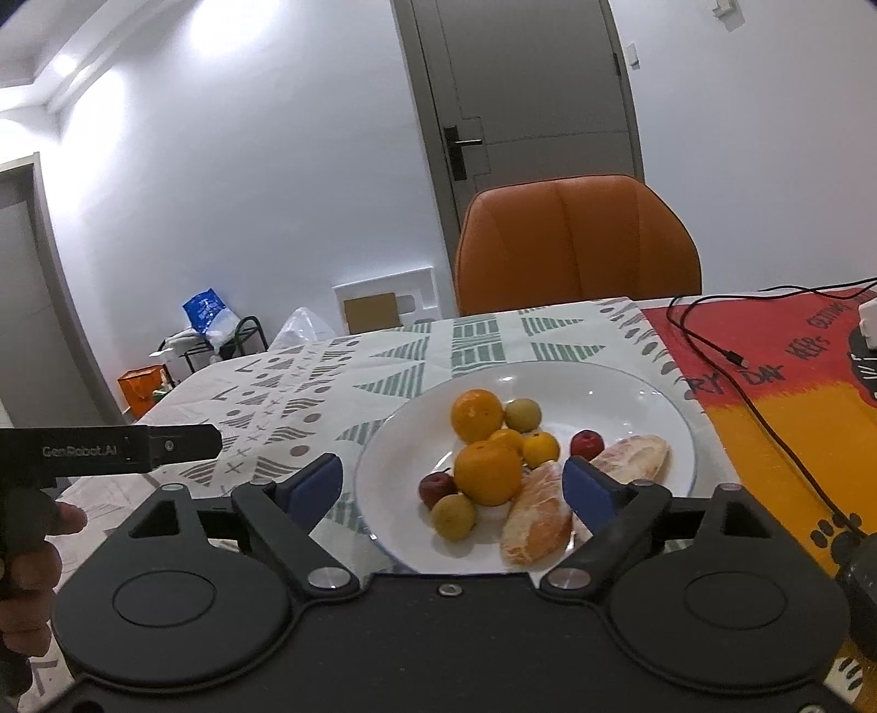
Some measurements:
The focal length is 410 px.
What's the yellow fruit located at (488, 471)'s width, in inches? 1.6 in
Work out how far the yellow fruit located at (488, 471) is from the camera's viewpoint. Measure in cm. 23.4 cm
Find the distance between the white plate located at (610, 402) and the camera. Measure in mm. 281 mm
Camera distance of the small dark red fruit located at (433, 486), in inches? 9.7 in
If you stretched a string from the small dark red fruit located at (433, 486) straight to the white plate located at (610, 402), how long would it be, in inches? 5.5 in
